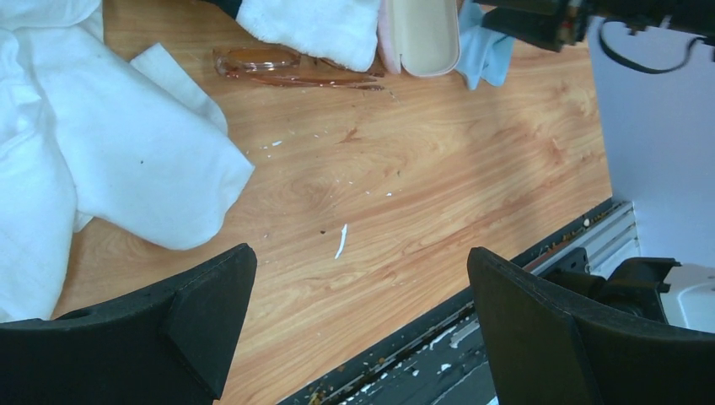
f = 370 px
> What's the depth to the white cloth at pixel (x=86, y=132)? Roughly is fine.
The depth is 208 millimeters.
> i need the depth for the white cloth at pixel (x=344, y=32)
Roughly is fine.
It's roughly 248 millimeters from the lens.
